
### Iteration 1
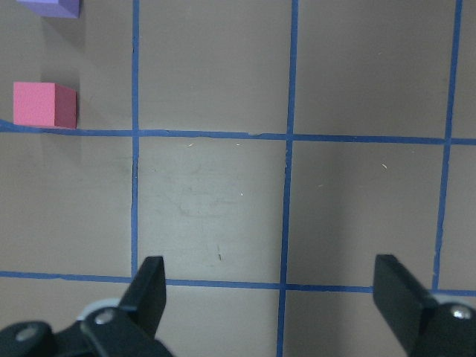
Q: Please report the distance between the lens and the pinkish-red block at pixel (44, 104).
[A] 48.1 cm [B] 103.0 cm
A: [A] 48.1 cm

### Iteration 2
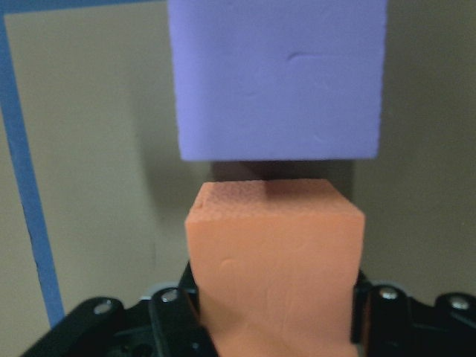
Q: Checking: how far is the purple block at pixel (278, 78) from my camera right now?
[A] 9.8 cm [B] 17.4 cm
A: [A] 9.8 cm

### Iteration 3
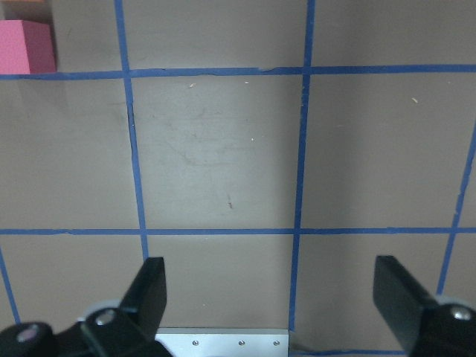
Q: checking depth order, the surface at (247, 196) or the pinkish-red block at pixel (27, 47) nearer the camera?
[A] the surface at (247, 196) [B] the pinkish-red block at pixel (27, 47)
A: [B] the pinkish-red block at pixel (27, 47)
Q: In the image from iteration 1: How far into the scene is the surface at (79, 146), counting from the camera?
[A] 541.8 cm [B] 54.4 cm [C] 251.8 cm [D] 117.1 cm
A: [B] 54.4 cm
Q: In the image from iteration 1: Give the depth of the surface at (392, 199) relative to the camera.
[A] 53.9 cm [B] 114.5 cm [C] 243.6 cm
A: [A] 53.9 cm
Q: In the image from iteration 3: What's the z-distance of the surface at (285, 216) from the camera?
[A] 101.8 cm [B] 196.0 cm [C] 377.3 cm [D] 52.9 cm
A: [D] 52.9 cm
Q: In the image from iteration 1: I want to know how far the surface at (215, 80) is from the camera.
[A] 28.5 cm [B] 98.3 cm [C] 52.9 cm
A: [C] 52.9 cm
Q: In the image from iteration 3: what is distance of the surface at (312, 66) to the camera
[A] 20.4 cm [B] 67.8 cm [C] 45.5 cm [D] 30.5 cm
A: [C] 45.5 cm
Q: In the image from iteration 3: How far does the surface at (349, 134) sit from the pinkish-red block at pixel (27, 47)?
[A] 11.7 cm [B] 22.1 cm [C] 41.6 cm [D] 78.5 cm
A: [C] 41.6 cm
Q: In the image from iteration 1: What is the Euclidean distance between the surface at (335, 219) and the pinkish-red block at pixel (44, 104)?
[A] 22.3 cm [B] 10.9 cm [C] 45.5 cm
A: [C] 45.5 cm
